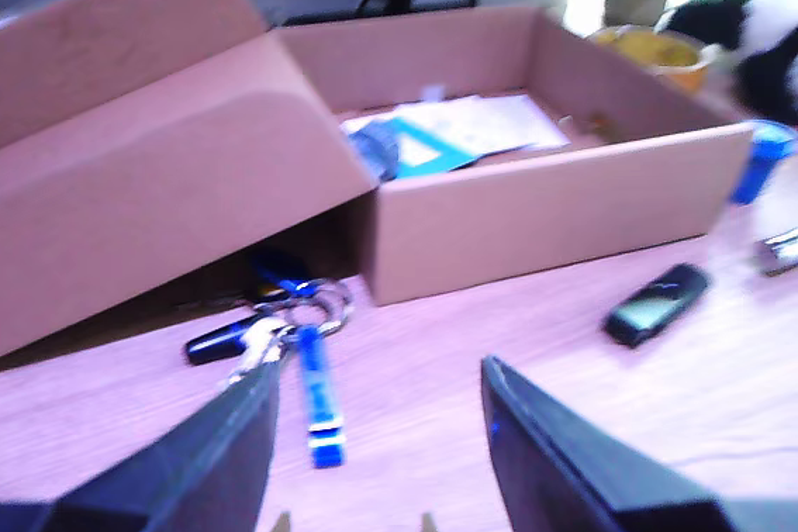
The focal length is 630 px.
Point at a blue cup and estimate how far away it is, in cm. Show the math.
Position in the image: (774, 140)
Opposite edges: (756, 196), (775, 123)
Size in pixels = √((775 - 756)² + (196 - 123)²) = 75 px
Real size ≈ 4.4 cm
Depth = focal length × real size / size in pixels = 630 × 4.4 / 75 = 37.0 cm
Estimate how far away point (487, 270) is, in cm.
31.4
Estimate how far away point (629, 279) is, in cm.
32.9
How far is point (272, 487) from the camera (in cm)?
22.9
